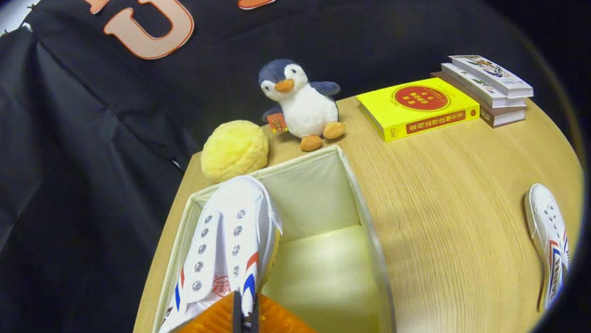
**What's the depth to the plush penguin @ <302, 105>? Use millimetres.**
roughly 485 mm

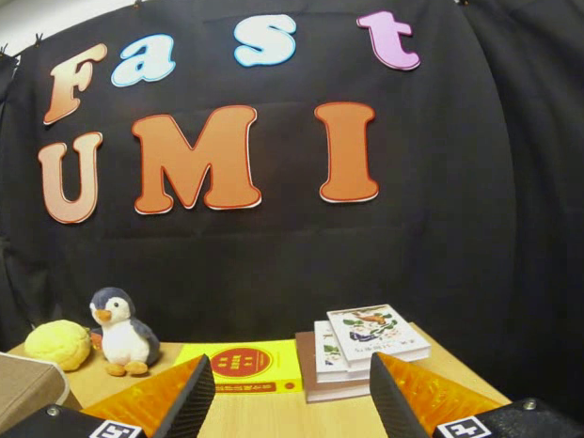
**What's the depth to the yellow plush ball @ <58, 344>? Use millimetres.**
roughly 485 mm

